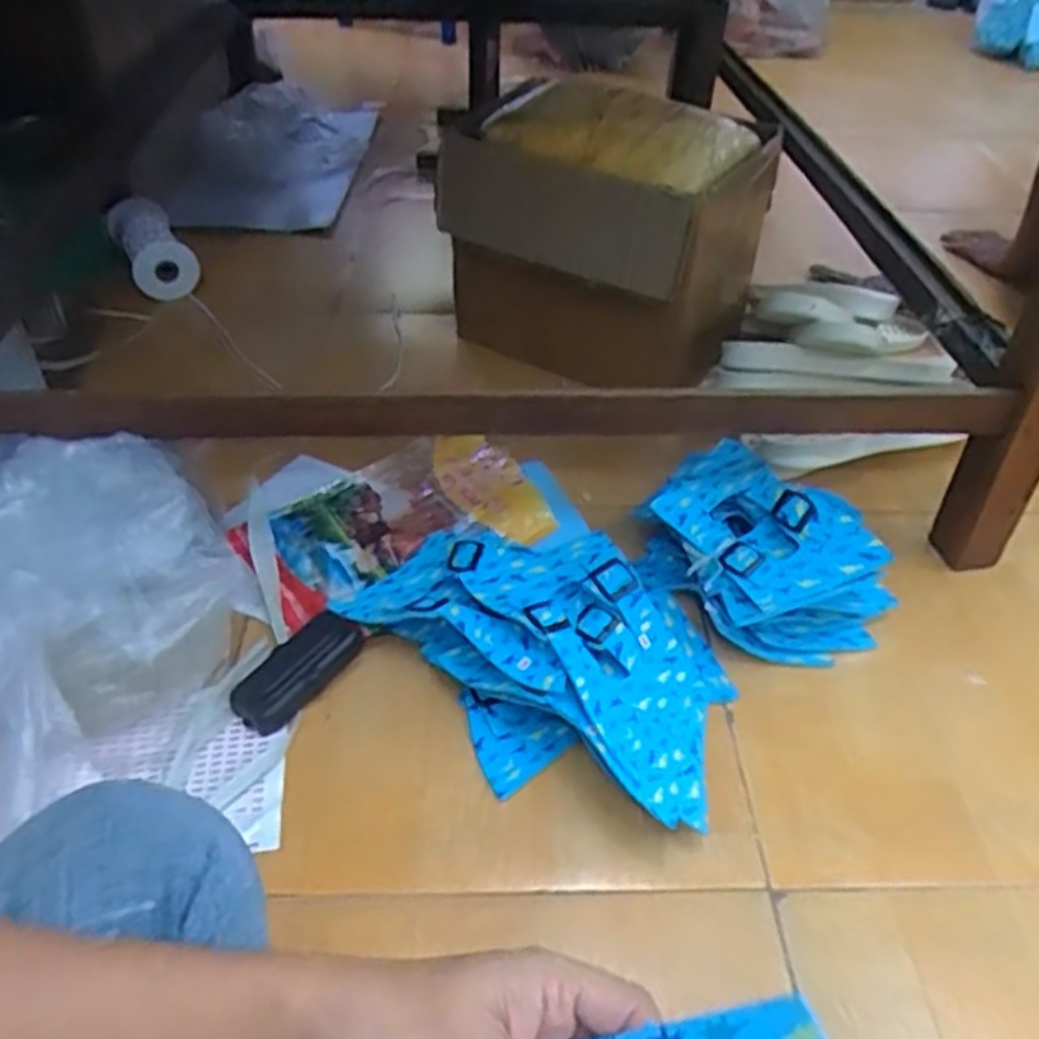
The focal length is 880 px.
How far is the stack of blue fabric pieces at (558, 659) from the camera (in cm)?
69.5
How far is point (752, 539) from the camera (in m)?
0.70
